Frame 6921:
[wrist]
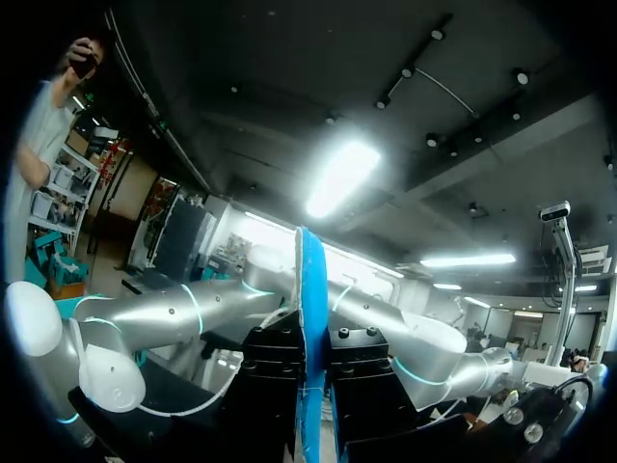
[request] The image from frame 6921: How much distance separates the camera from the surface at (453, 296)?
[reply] about 643 centimetres
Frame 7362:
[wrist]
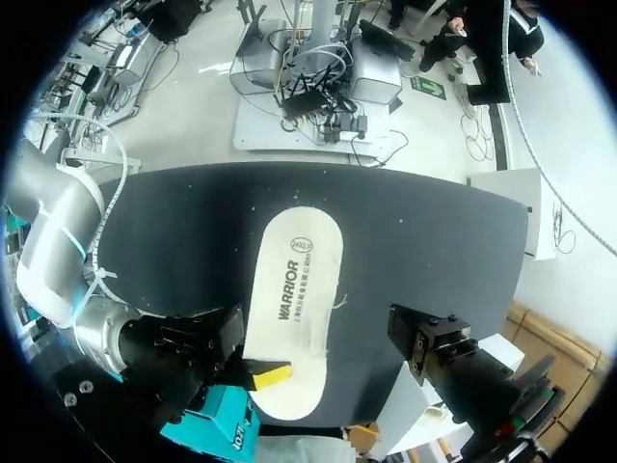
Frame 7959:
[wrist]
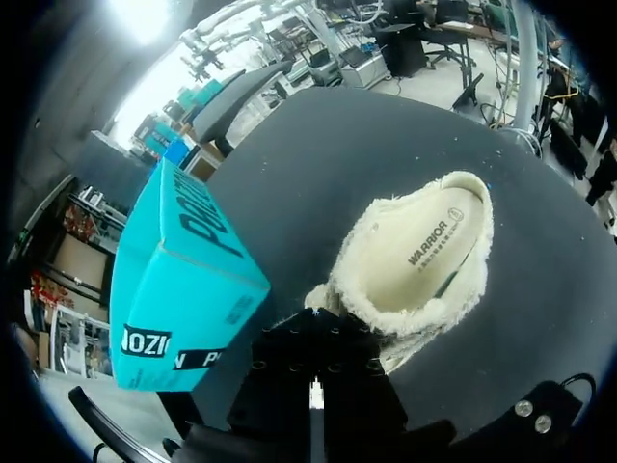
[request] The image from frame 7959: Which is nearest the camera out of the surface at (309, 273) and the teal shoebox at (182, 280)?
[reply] the teal shoebox at (182, 280)
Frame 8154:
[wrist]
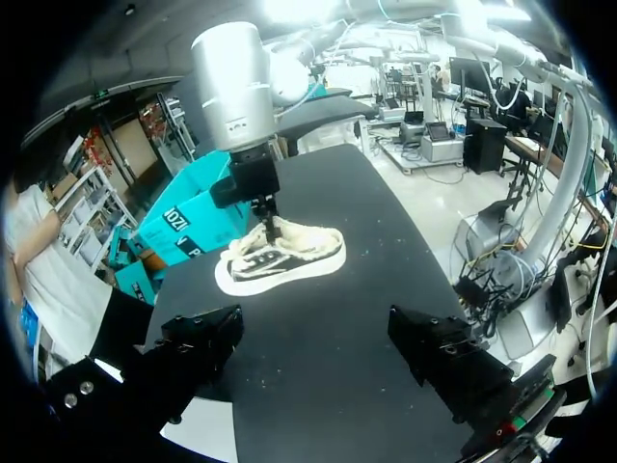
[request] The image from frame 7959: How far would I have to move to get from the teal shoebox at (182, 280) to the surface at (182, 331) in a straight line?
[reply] about 8 centimetres
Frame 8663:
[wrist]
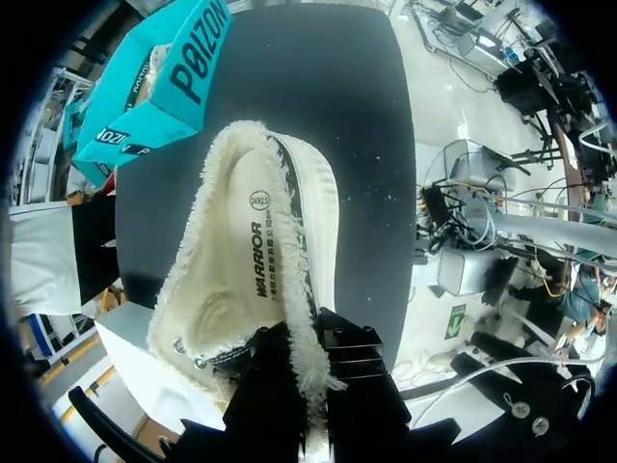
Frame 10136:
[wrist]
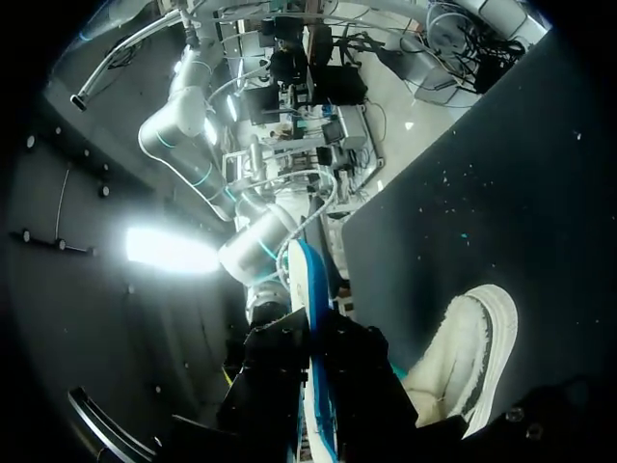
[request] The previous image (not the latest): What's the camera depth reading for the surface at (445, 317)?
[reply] about 115 centimetres
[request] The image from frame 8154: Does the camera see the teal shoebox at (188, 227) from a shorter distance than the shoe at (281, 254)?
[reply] no
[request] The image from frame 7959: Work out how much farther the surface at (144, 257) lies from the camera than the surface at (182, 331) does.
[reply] about 23 centimetres
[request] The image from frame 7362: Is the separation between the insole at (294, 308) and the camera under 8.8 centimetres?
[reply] no
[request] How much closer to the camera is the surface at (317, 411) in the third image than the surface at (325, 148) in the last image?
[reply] 212 centimetres
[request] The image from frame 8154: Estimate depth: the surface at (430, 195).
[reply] about 151 centimetres
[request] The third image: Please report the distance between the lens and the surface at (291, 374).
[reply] about 7 centimetres
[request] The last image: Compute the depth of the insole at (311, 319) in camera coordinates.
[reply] about 10 centimetres
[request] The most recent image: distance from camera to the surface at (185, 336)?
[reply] about 285 centimetres
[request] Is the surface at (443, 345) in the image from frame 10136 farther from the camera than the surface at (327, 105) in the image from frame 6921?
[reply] no
